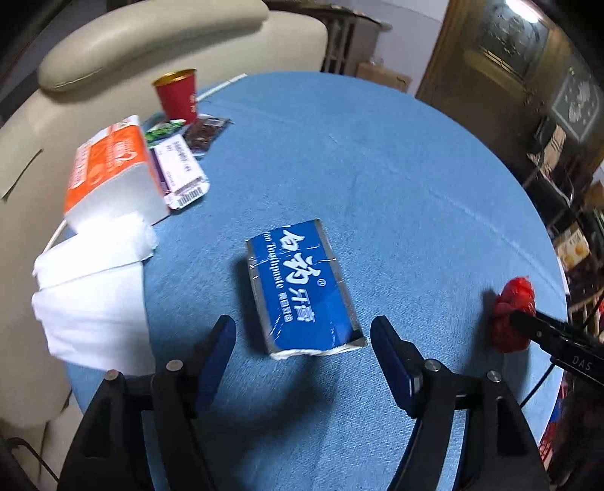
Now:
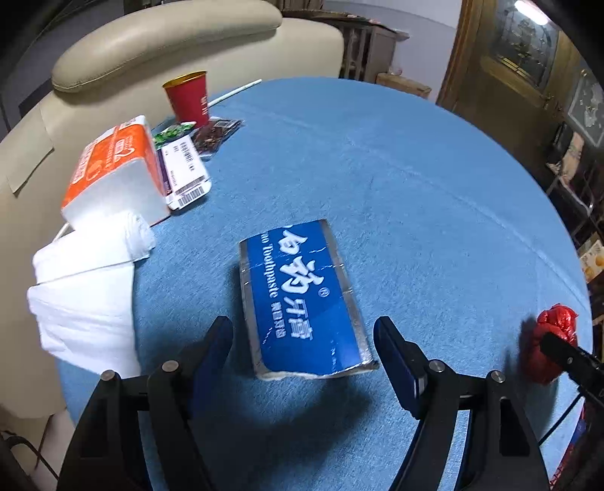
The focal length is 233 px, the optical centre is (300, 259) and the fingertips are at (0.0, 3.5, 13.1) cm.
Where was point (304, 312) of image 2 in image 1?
[306, 300]
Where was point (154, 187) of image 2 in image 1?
[156, 190]
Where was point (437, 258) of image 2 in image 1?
[415, 249]
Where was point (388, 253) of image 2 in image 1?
[371, 245]
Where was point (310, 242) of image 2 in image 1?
[307, 240]
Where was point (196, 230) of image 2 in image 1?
[197, 229]
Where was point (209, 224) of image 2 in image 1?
[208, 223]
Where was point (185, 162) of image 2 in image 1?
[180, 162]
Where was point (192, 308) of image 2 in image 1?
[200, 302]
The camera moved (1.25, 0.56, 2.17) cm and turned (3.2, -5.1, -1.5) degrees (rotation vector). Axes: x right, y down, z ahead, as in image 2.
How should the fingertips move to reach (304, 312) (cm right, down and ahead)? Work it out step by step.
Match in image 1: (306, 300)
Lens distortion: small
With the camera's turn undone = (306, 300) rotated by (-3.2, 5.1, 1.5) degrees = (326, 314)
Shift in x = 326 - 304 = 22 px
Pixels from centre = 326 - 300 = 26 px
Depth = (focal length × move right - pixels from centre × move ahead) / shift = (233 × 1.25 - 26 × 2.17) / 22 = (291.25 - 56.42) / 22 = 234.83 / 22 = 10.7 cm
Right of the camera = (x - centre x) × depth / focal length = (304 - 300) × 10.7 / 233 = 0.2 cm
Down from the camera = (y - centre y) × depth / focal length = (312 - 259) × 10.7 / 233 = 2.4 cm
Offset = (right, down, depth) - fingertips = (0.2, 2.4, 10.7) - (0.0, 3.5, 13.1) = (0.2, -1.1, -2.4) cm
Between the fingers? maybe
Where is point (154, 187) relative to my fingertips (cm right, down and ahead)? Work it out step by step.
Match in image 1: (156, 190)
Lens distortion: noticeable, but triangulation still works here
With the camera's turn undone = (156, 190) rotated by (-3.2, 5.1, 1.5) degrees = (187, 204)
Shift in x = 187 - 154 = 33 px
Pixels from centre = 187 - 300 = -113 px
Depth = (focal length × move right - pixels from centre × move ahead) / shift = (233 × 1.25 - (-113) × 2.17) / 33 = (291.25 - (-245.21)) / 33 = 536.46 / 33 = 16.3 cm
Right of the camera ≈ -12.5 cm
Down from the camera ≈ -6.1 cm
Offset = (right, down, depth) - fingertips = (-12.5, -6.1, 16.3) - (0.0, 3.5, 13.1) = (-12.5, -9.6, 3.2) cm
Between the fingers? no
